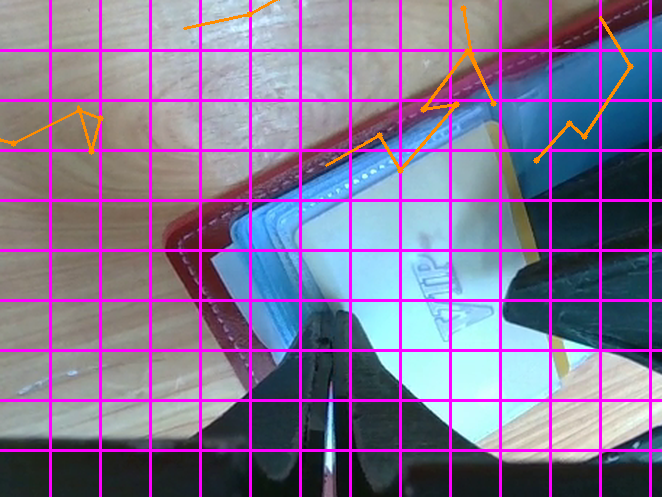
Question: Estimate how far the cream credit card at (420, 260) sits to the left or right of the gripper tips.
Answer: 2.2cm to the right

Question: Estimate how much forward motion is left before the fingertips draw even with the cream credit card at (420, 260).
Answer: 1.1cm

